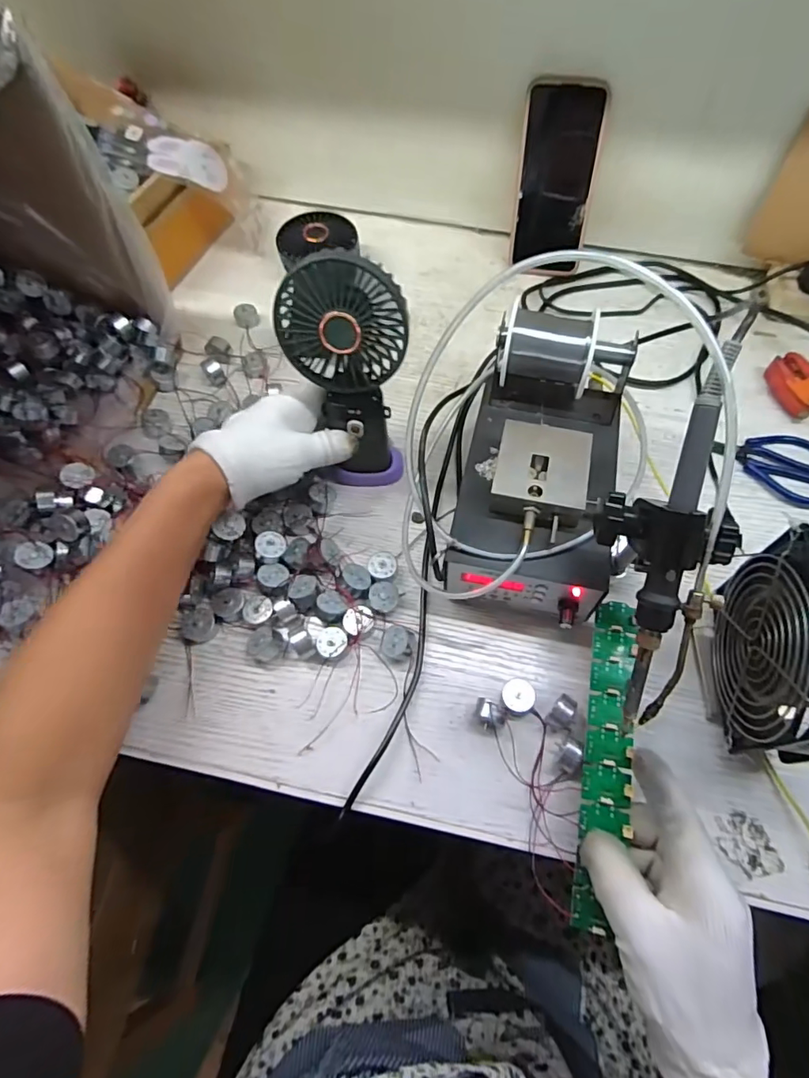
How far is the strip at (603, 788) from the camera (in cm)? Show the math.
Endpoints: (622, 602), (594, 935)
Physical size ≈ 21.5 cm
Size in the image = √((622 − 594)² + (935 − 602)²) = 334 px
Focal length ≈ 510 px
Distance from the camera = focal length × physical size ÷ size in the image = 510 × 21.5 ÷ 334 = 32.8 cm
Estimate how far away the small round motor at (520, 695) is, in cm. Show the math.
Endpoints: (518, 678), (518, 716)
Physical size ≈ 2.8 cm
Size in the image = 716 − 678 = 38 px
Distance from the camera = focal length × physical size ÷ size in the image = 510 × 2.8 ÷ 38 = 37.6 cm
